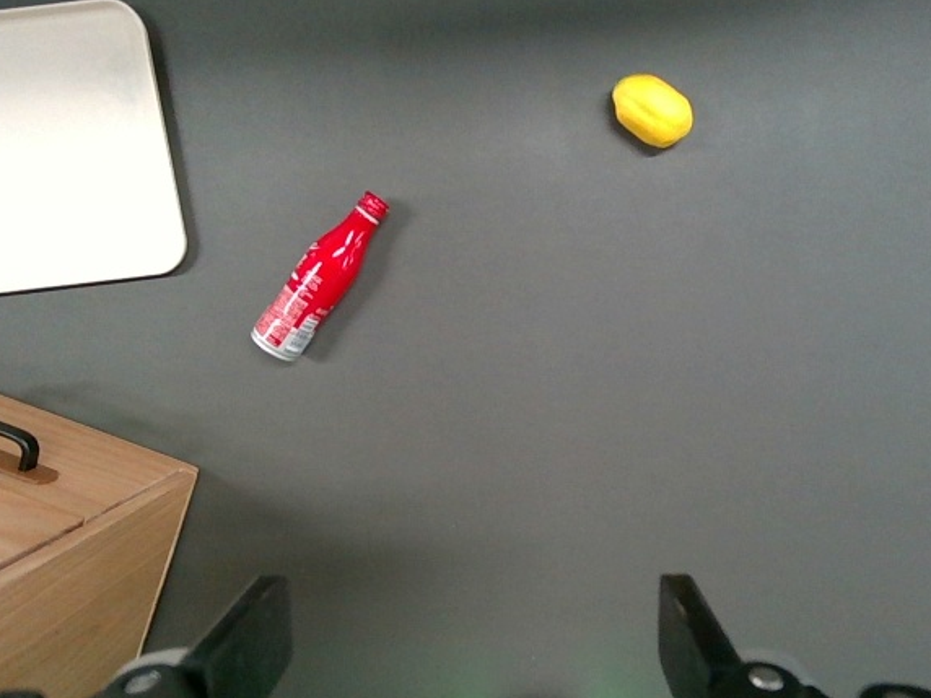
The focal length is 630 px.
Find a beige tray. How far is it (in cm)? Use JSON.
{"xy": [61, 143], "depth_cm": 63.3}
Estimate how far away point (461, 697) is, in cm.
72.6
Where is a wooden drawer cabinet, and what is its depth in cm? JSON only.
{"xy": [61, 550], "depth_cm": 47.3}
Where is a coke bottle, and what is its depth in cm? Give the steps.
Location: (319, 282)
Edge pixels: (269, 352), (379, 197)
Size in pixels = sqrt((379 - 269)^2 + (352 - 197)^2) = 190 px
Actual size: about 19.1 cm
Depth = focal length * actual size / size in pixels = 630 * 19.1 / 190 = 63.3 cm
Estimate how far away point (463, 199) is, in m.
0.644
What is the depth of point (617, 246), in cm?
65.0
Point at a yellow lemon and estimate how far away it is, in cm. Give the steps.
Location: (653, 109)
Edge pixels: (617, 82), (684, 136)
Size in pixels = sqrt((684 - 617)^2 + (136 - 82)^2) = 86 px
Actual size: about 8.3 cm
Depth = focal length * actual size / size in pixels = 630 * 8.3 / 86 = 60.8 cm
